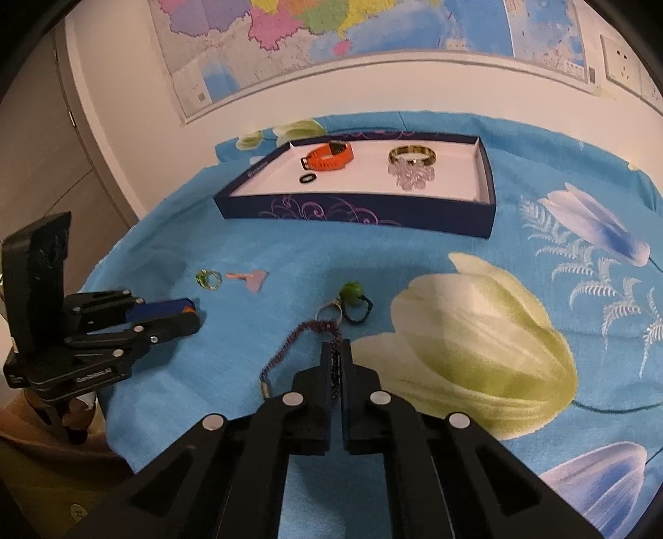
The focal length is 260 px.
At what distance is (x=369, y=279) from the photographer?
0.17m

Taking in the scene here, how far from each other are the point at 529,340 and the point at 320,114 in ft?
1.58

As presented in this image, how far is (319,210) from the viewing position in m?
0.22

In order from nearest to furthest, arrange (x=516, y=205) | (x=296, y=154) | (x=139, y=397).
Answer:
(x=139, y=397) < (x=516, y=205) < (x=296, y=154)

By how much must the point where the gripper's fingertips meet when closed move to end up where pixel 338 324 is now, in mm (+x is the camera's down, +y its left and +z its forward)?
(-13, -2, 24)

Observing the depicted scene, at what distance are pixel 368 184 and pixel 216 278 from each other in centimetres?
18.5

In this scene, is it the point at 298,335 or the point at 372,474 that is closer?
the point at 372,474

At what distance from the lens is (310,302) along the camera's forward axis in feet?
0.56

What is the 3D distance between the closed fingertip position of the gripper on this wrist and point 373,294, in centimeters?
5.2

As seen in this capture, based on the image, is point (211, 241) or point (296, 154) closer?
point (211, 241)

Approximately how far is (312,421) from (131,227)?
146.6cm

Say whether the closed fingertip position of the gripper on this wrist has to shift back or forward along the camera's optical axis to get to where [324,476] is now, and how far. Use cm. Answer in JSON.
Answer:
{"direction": "back", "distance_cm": 3.4}

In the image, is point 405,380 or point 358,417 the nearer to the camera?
point 358,417

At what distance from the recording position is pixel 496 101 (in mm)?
251

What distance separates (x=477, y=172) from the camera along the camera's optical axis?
0.24 metres

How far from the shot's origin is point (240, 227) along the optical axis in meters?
0.27

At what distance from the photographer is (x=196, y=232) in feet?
0.95

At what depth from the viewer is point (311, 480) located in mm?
94

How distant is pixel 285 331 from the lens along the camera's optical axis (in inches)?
6.27

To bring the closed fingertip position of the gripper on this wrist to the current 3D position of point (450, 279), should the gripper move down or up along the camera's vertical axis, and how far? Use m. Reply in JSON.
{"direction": "up", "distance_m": 0.041}

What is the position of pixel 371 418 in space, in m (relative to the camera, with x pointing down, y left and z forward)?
(0.042, -0.012, 0.073)

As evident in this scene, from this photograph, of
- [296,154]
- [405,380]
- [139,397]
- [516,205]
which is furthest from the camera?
[296,154]

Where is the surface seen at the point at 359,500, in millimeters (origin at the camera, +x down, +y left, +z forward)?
(96, -12, 84)

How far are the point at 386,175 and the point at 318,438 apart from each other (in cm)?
27.5

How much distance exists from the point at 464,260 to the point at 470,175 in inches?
5.74

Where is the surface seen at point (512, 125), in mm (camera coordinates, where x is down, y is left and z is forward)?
(-249, -276, 257)

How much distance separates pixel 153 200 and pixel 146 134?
392 mm
